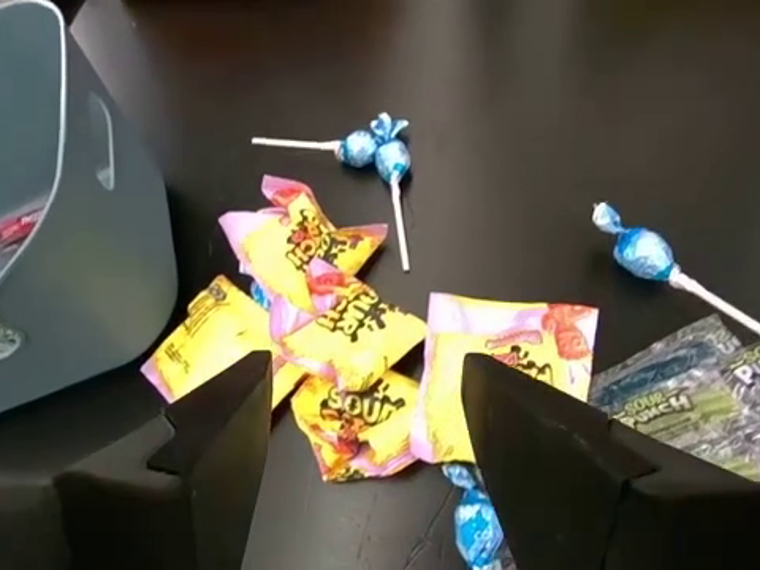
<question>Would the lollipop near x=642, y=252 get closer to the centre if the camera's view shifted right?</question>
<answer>yes</answer>
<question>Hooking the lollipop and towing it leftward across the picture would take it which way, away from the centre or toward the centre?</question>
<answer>toward the centre</answer>
